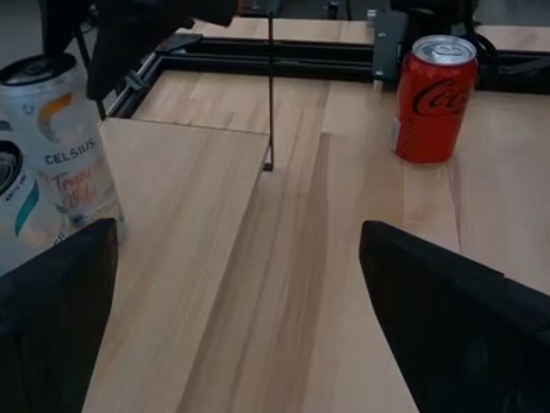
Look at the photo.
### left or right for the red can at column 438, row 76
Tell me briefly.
In this image, the red can at column 438, row 76 sits on the gripper's right.

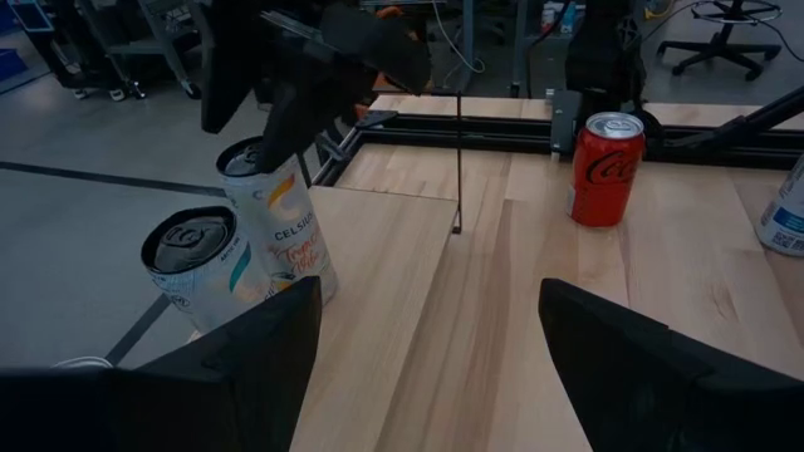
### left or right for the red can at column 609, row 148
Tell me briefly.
In this image, the red can at column 609, row 148 sits on the gripper's right.

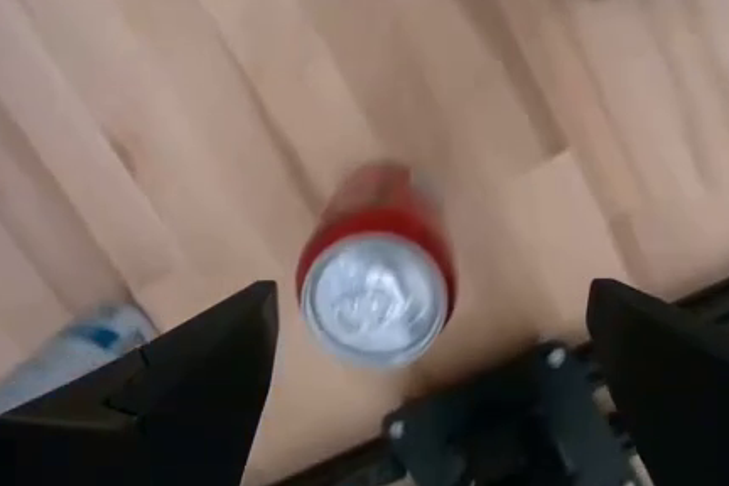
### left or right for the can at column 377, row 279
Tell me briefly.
In this image, the can at column 377, row 279 sits on the gripper's left.

